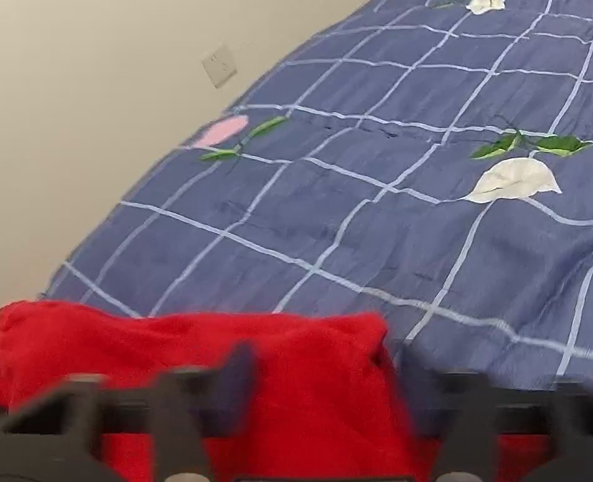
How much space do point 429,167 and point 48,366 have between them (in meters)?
0.220

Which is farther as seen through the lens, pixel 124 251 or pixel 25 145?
pixel 25 145

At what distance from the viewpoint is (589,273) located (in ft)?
0.554

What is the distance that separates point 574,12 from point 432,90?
17.9 centimetres

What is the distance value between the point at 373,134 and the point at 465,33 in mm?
156

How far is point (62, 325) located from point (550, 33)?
0.391 m

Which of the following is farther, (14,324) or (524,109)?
(524,109)

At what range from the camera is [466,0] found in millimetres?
405

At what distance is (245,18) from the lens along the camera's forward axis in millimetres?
1197

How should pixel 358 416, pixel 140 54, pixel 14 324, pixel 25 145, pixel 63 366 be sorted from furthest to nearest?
pixel 140 54 → pixel 25 145 → pixel 14 324 → pixel 63 366 → pixel 358 416

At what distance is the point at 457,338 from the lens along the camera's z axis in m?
0.178

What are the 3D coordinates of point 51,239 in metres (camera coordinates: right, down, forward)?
(-0.591, -0.003, 1.018)

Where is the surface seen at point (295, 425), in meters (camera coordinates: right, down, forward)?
(-0.001, 0.054, 0.130)

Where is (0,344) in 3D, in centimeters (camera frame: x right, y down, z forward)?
(-14.6, 5.0, 19.1)

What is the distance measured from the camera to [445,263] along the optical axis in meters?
0.206

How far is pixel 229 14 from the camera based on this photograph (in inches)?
45.65

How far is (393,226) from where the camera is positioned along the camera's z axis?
0.768 feet

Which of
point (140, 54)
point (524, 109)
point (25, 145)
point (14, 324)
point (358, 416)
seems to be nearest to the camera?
point (358, 416)

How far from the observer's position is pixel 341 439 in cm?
12.6

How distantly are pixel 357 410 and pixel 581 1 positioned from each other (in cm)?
42.2

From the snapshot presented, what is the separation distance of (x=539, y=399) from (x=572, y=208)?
151 mm

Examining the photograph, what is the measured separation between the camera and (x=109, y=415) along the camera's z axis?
80mm

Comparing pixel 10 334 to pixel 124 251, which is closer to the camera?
pixel 10 334
